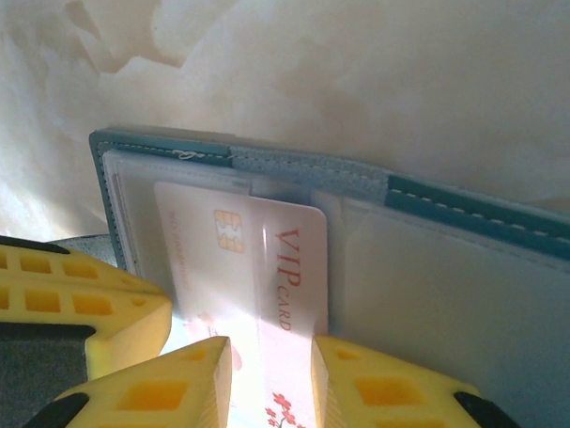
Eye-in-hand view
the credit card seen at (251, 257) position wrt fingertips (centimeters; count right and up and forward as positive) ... [-1, 2, 1]
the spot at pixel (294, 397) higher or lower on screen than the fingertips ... lower
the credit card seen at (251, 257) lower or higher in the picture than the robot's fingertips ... higher
